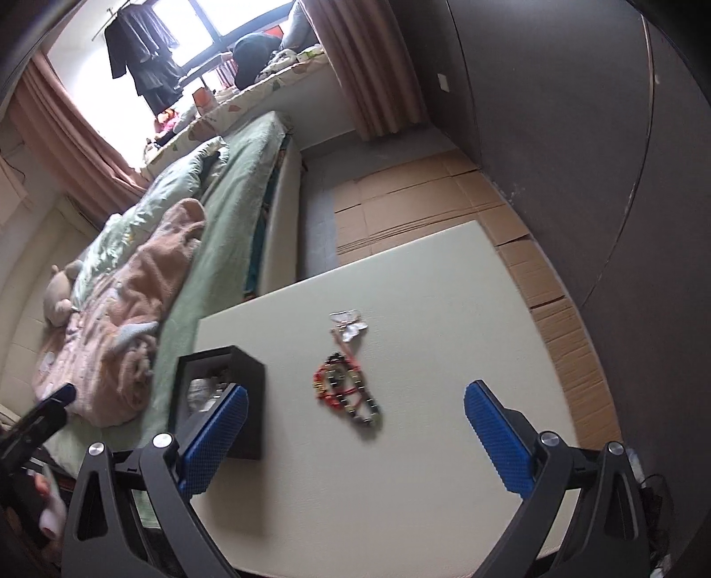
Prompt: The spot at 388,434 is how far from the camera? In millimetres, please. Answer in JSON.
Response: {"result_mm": 223}

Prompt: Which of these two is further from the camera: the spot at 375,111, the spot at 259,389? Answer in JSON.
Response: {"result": "spot at 375,111"}

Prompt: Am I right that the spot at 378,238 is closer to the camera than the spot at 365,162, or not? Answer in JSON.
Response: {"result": true}

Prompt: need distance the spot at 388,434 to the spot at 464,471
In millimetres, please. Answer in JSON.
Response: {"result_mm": 76}

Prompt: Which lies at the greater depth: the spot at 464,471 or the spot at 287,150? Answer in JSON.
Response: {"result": "spot at 287,150"}

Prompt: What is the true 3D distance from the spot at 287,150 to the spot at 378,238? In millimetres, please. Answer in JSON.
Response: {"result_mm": 704}

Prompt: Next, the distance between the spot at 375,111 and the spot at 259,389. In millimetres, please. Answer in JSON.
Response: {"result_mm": 1513}

